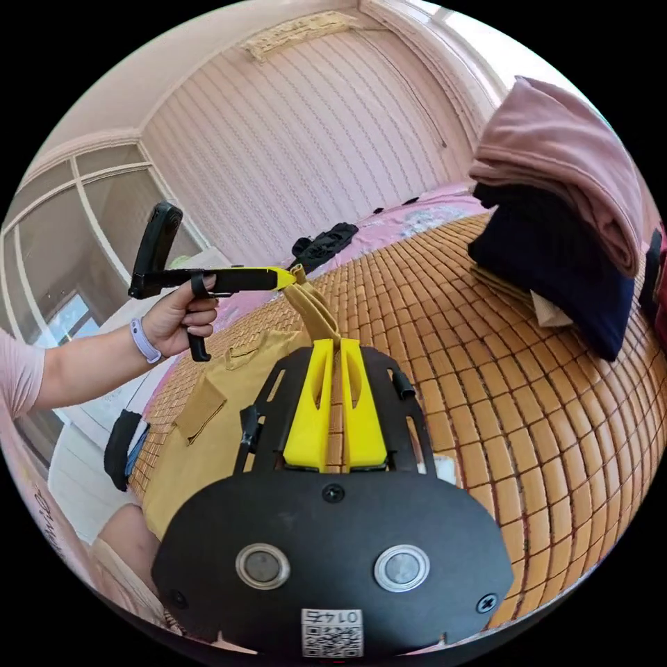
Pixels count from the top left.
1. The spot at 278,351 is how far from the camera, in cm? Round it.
45
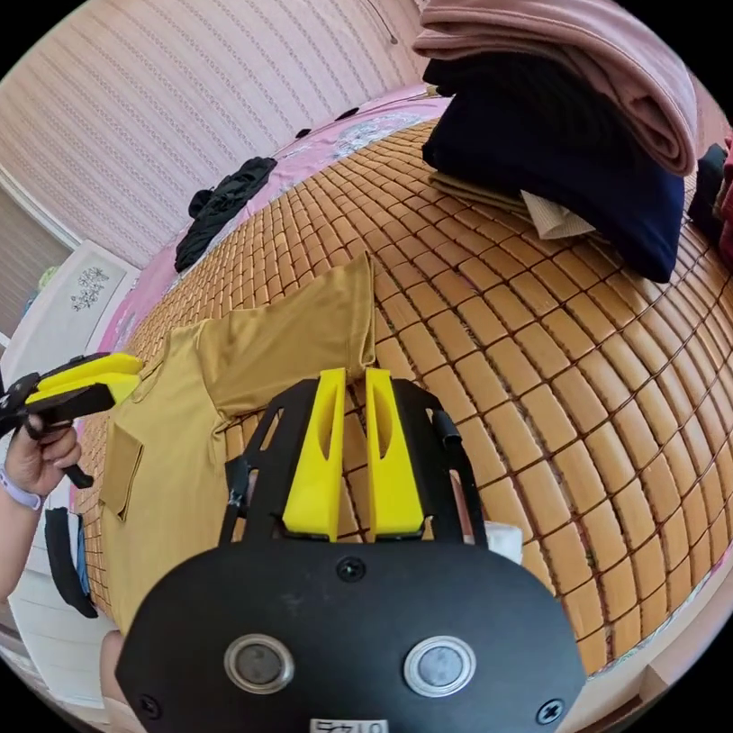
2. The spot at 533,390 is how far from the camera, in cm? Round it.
14
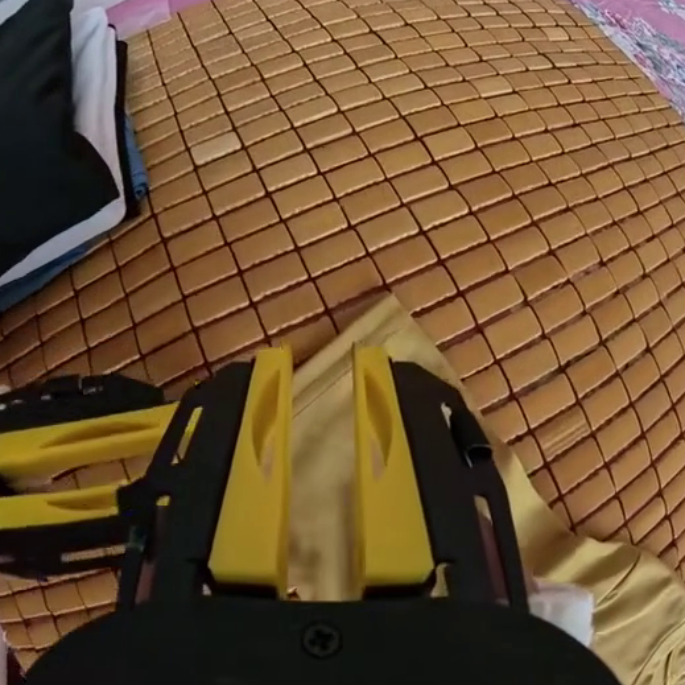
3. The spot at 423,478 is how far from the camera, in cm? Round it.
7
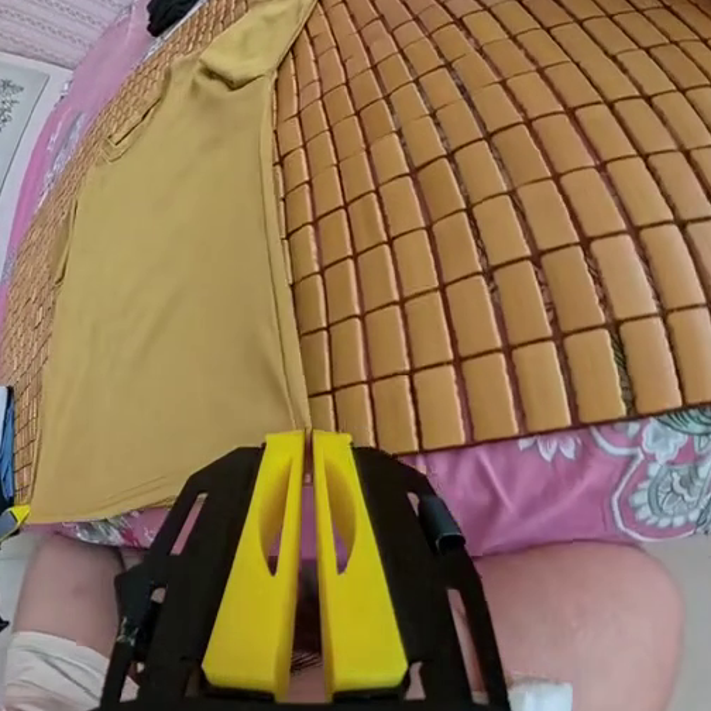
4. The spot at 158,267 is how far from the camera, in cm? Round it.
37
